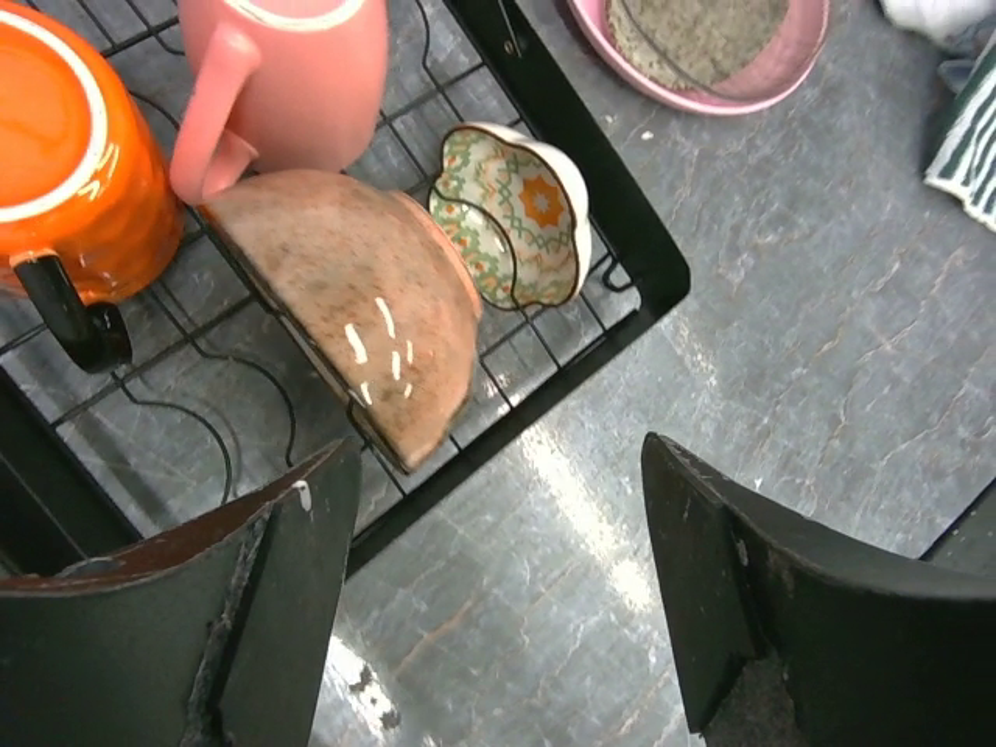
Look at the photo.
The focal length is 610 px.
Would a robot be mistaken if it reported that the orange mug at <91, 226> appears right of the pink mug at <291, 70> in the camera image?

Yes.

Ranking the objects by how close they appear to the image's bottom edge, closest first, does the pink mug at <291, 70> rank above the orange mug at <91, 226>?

No.

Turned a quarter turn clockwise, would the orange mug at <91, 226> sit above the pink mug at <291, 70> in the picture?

Yes.

